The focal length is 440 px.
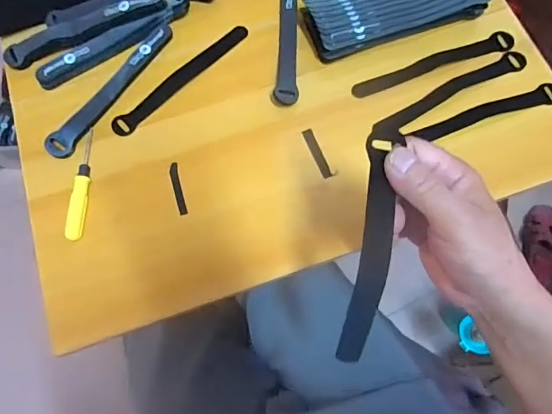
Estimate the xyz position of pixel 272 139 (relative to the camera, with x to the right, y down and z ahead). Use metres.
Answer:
(-0.004, -0.075, 0.486)

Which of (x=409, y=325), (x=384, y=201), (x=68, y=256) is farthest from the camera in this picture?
(x=409, y=325)

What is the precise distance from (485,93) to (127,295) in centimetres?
44.2

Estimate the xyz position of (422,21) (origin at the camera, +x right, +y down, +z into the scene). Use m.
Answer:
(0.166, -0.211, 0.499)

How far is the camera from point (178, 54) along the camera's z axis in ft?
1.705

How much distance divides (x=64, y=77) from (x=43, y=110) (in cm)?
4.7

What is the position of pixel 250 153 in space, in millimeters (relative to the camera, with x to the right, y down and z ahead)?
(-28, -59, 481)

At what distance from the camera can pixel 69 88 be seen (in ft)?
1.668

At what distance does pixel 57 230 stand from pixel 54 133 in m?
0.109

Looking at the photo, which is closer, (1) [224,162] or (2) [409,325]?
(1) [224,162]

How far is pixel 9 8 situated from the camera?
0.547 m

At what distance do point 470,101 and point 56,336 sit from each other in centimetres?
49.1

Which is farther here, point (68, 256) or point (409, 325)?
point (409, 325)

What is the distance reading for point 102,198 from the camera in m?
0.468

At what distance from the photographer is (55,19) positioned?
20.58 inches

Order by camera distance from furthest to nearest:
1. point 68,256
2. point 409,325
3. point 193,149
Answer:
point 409,325, point 193,149, point 68,256

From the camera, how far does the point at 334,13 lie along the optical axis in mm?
490

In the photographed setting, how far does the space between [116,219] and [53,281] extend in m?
0.085

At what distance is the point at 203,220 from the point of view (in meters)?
0.464

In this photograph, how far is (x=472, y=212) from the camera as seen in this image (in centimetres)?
26.9

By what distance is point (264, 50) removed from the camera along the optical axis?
0.521m

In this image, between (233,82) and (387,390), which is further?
(233,82)

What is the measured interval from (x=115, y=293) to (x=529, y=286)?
0.360 m
